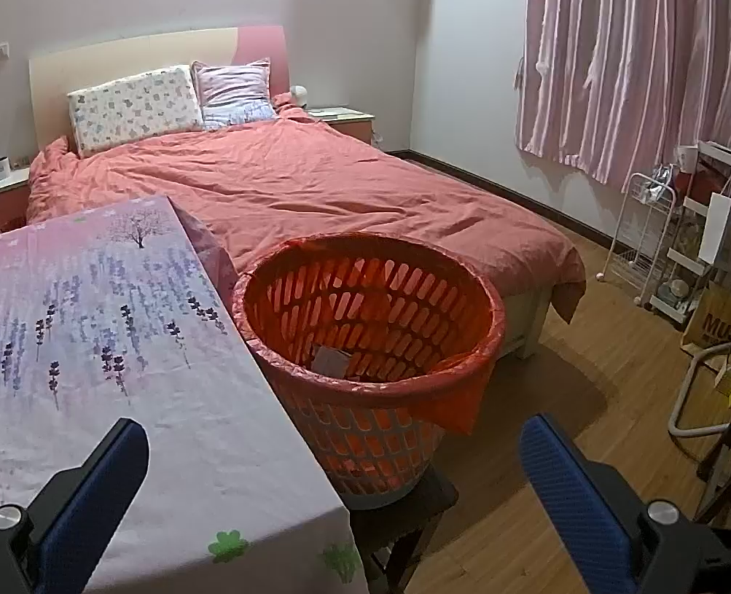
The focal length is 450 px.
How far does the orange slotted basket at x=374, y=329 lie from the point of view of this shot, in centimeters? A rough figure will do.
60
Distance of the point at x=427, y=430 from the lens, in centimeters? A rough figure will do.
40
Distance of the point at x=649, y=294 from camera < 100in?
yes
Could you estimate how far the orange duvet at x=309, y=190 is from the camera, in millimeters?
1409
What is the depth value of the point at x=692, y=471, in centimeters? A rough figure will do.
101
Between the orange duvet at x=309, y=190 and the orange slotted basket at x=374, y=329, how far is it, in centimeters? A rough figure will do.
91
